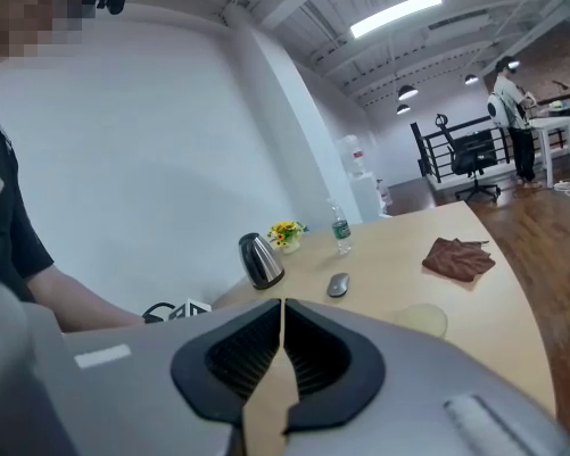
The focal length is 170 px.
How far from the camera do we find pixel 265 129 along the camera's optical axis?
1.23 m

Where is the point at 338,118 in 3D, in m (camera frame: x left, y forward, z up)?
(-0.999, 2.769, 2.020)

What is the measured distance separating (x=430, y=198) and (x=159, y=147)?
137.93 inches

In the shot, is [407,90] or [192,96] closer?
[192,96]

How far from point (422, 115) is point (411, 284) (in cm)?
610.7

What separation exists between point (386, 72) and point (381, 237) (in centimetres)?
501.2

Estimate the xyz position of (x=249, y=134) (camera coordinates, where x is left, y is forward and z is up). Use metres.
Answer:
(0.249, 1.096, 0.653)

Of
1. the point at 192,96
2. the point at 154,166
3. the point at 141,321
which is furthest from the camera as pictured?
the point at 192,96

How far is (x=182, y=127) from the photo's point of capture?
746 millimetres

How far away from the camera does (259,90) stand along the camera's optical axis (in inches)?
44.14

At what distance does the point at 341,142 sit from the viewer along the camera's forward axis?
169.3cm

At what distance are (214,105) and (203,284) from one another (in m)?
1.06

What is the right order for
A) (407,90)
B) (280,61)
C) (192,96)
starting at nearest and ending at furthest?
(192,96) → (280,61) → (407,90)

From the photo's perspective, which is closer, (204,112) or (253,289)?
(253,289)

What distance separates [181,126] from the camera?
0.74 m

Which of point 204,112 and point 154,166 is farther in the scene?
point 204,112

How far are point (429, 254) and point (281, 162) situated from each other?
1.17 m

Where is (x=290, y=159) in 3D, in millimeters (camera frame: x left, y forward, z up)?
(-44, 1260, 525)

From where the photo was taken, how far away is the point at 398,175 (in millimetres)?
4668

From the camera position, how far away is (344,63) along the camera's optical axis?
84.58 inches

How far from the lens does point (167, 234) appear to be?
661 mm

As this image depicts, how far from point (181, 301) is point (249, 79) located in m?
1.61

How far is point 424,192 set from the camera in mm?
2726
